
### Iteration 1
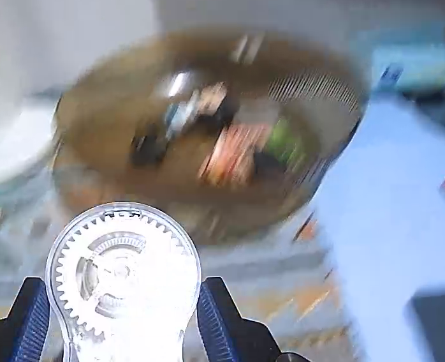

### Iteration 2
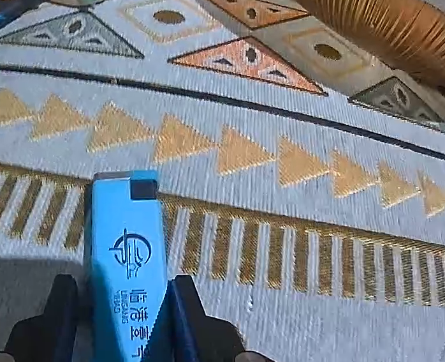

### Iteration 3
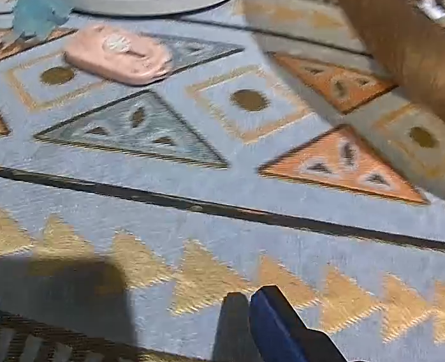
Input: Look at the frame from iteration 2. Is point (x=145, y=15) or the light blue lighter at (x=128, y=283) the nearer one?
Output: the light blue lighter at (x=128, y=283)
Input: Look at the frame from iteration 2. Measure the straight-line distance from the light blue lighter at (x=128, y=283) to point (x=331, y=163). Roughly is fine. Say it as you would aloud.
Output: four inches
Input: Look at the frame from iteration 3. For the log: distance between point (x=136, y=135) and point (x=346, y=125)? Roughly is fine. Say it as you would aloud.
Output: four inches
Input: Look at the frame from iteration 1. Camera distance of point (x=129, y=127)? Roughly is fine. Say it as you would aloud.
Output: fifteen inches
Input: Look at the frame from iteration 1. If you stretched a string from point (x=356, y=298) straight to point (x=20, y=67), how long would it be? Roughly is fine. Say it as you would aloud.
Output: eighteen inches
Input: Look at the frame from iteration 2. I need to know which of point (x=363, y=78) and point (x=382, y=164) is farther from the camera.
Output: point (x=363, y=78)
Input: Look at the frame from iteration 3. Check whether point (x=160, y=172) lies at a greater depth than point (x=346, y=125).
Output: no
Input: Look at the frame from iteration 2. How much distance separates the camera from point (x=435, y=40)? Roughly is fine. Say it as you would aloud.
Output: seven inches
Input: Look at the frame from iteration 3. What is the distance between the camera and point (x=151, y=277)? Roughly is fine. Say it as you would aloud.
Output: five inches
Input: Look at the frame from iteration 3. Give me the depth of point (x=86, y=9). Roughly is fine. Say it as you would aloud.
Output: nine inches
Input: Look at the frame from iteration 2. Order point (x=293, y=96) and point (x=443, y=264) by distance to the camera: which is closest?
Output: point (x=443, y=264)
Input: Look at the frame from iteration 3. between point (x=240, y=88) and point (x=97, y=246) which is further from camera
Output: point (x=240, y=88)
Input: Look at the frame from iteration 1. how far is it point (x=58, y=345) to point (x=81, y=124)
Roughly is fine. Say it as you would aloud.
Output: eight inches
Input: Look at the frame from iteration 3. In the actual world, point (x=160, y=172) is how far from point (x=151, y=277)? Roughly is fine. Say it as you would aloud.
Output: two inches
